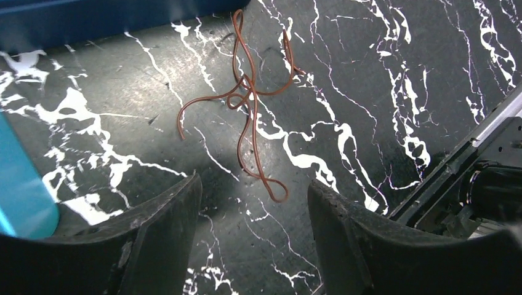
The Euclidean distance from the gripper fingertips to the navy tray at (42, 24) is 13.6 cm.
